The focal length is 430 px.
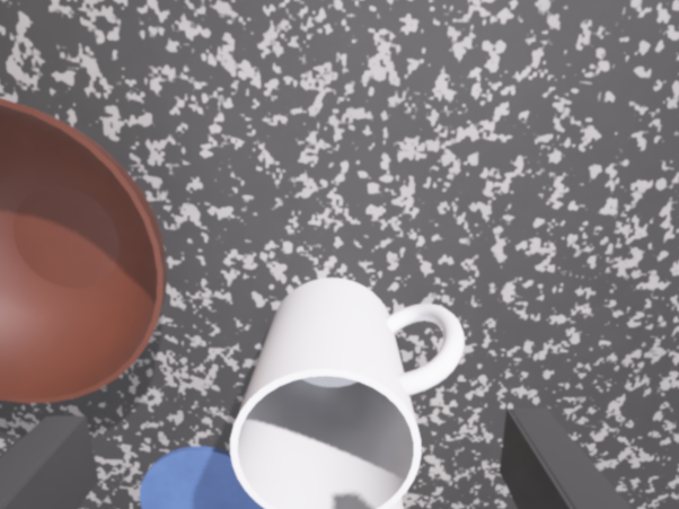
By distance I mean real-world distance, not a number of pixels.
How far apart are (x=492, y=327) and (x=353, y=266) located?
10.4 centimetres

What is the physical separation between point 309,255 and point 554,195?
157mm

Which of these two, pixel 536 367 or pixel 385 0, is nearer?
pixel 385 0

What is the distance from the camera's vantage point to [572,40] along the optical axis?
9.36 inches

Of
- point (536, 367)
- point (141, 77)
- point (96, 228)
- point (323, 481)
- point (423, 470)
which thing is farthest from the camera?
point (423, 470)

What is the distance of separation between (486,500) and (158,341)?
0.275 metres

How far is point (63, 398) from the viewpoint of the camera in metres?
0.240

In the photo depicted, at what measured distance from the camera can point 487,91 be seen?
24.6 cm

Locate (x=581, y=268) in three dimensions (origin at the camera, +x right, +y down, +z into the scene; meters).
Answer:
(0.157, 0.009, 0.276)

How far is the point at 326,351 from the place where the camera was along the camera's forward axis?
18.6 cm

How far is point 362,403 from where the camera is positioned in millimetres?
270

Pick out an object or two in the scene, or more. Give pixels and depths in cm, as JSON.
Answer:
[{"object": "bowl", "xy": [61, 260], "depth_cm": 27.3}, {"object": "coaster", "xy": [197, 491], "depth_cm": 32.4}, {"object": "mug", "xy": [333, 421], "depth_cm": 26.2}]

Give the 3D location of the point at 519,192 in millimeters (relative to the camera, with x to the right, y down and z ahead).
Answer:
(111, -38, 262)

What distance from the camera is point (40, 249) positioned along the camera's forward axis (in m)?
0.271

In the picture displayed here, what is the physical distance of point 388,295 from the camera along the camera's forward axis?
282mm

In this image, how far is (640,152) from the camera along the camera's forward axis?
25.5 centimetres

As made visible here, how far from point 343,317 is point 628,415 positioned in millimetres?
240

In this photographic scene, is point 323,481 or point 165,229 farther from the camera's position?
point 165,229
